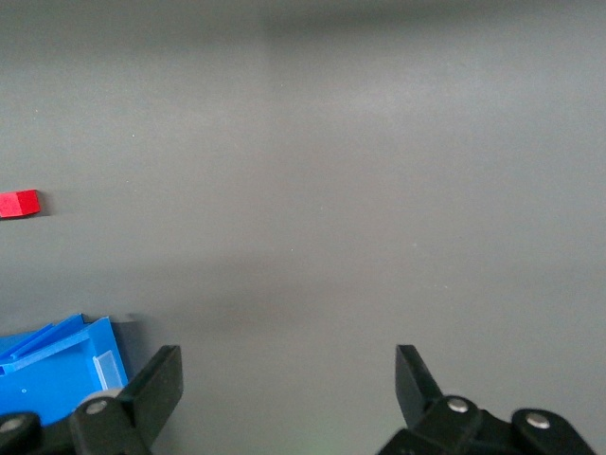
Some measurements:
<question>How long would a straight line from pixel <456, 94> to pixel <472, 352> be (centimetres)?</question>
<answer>41.1 cm</answer>
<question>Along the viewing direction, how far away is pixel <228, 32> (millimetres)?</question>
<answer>509 mm</answer>
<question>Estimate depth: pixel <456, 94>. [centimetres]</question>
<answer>51.6 cm</answer>
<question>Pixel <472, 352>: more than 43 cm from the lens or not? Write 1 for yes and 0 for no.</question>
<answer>1</answer>
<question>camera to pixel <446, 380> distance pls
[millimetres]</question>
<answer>620 mm</answer>
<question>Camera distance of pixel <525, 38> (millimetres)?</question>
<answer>498 mm</answer>
